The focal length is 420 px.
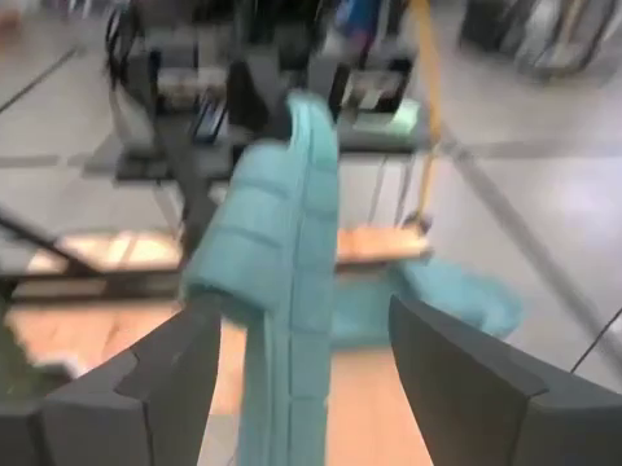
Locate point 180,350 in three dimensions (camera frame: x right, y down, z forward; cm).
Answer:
(-2.3, 2.0, 7.1)

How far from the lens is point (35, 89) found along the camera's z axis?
3.833 meters

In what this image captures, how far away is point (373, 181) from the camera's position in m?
2.665

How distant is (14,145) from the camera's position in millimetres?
2950

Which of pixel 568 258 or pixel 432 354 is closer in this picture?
pixel 432 354

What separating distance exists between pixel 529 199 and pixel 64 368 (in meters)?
2.605

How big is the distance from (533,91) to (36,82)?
476.6 cm

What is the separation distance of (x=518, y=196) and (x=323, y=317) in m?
2.680

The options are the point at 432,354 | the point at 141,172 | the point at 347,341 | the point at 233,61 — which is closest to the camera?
the point at 432,354

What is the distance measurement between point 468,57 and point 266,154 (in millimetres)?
5171

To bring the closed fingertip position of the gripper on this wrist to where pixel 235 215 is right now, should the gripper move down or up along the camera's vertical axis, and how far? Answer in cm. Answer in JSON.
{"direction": "up", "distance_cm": 2.7}

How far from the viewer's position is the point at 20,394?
1.151ft

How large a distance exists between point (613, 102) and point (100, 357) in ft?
14.326

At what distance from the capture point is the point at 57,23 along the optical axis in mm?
5385

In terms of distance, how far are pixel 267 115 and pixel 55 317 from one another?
0.605 meters

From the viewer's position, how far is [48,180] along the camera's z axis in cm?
258.9

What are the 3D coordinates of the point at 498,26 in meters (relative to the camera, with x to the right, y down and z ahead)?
(1.939, -2.157, 4.568)

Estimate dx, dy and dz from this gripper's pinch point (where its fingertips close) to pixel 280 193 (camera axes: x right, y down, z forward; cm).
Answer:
(-1.4, -3.7, 7.9)

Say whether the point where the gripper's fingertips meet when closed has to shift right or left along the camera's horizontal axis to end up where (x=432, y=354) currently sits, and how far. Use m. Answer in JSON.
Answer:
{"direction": "right", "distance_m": 0.024}

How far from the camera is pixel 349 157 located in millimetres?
907

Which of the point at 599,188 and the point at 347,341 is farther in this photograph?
the point at 599,188

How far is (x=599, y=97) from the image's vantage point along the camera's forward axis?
378.4cm

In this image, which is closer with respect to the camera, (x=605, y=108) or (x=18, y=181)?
(x=18, y=181)

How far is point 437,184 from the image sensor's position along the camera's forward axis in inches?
103.50

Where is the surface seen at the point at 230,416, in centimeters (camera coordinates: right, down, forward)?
(-10.4, 23.5, 52.9)

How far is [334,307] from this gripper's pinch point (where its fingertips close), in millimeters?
375

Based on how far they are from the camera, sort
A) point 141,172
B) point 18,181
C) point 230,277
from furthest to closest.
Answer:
point 18,181 → point 141,172 → point 230,277
